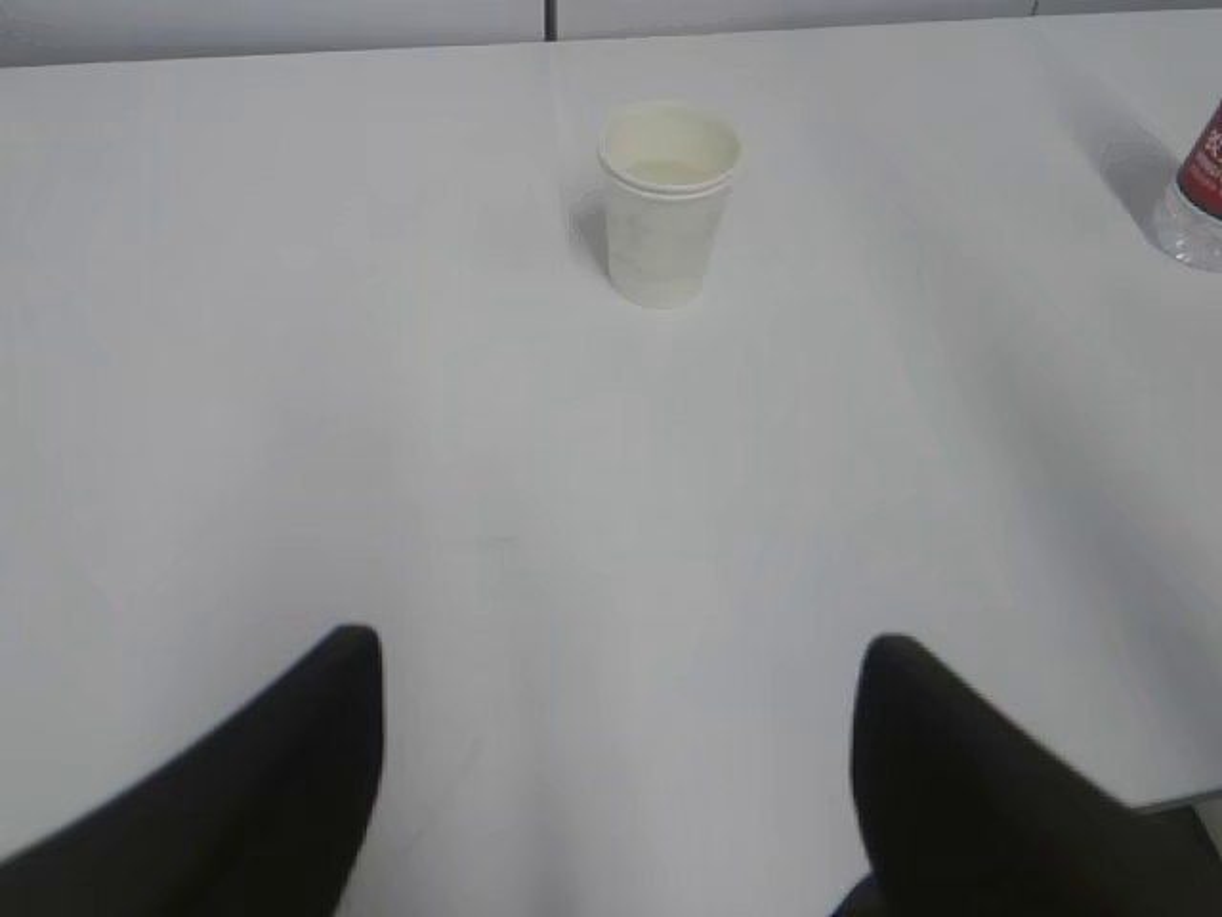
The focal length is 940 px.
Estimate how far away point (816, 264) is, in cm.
52.2
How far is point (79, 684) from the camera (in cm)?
35.1
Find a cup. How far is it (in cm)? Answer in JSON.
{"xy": [669, 153], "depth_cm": 49.0}
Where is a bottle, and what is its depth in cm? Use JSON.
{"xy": [1186, 220], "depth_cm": 52.3}
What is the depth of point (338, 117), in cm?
59.7
